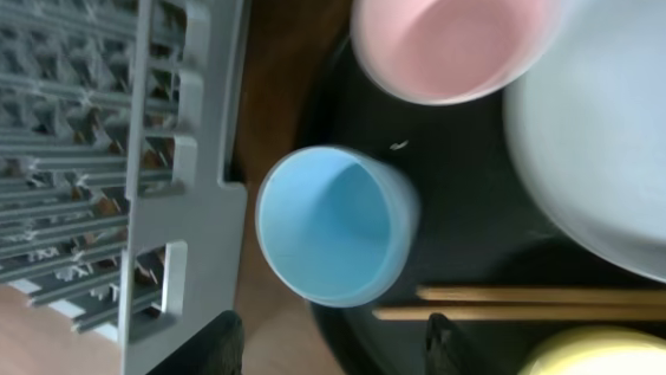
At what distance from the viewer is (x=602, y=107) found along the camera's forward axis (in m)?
0.202

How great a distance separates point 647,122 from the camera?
0.195 m

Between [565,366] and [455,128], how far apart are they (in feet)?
0.453

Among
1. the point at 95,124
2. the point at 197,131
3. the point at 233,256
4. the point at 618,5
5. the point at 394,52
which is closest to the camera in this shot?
the point at 394,52

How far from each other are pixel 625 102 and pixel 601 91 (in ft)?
0.040

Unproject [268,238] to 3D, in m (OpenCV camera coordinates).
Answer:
(-0.033, 0.026, 0.196)

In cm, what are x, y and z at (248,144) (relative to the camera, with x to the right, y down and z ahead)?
(-6.6, -3.3, 30.0)

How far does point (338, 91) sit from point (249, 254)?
148 mm

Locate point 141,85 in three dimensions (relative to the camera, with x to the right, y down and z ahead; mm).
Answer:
(-103, -54, 205)

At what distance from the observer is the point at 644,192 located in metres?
0.199

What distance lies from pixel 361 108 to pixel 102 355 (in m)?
0.383

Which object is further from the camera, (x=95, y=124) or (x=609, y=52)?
(x=95, y=124)

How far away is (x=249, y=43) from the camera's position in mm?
290

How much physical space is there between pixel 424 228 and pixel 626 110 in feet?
0.411

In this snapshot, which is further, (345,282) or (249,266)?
(249,266)

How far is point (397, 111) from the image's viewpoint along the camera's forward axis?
9.77 inches

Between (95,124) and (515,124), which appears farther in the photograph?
(95,124)

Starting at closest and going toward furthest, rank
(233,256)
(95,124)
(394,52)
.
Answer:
(394,52), (233,256), (95,124)

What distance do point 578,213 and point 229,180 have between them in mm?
236

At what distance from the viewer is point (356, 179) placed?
0.833 ft

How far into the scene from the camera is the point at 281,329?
30.7 cm

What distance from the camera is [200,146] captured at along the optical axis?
0.813ft

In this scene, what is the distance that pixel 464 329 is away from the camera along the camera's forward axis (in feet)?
0.803
